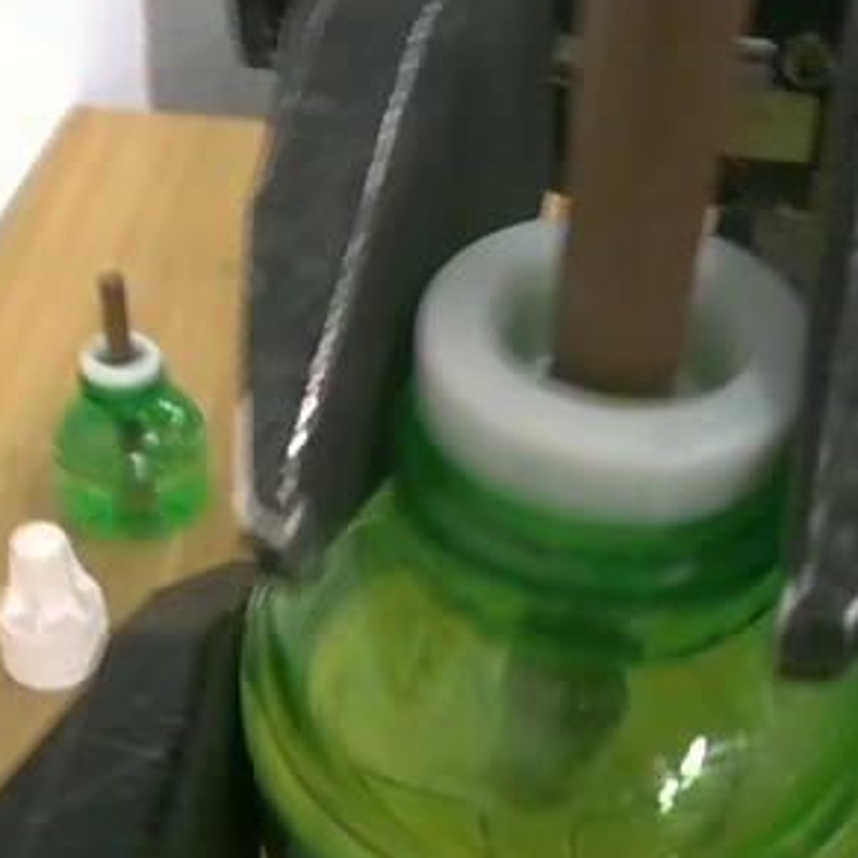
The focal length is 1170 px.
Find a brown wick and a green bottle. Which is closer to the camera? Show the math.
Brown wick: pixel (110, 287), depth ≈ 28.9 cm
Green bottle: pixel (570, 829), depth ≈ 6.4 cm
Depths: 6.4 < 28.9
Answer: green bottle
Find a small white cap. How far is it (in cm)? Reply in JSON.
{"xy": [51, 611], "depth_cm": 27.6}
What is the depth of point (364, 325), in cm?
6.9
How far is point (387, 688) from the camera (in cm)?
6.6
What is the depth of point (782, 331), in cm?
6.2
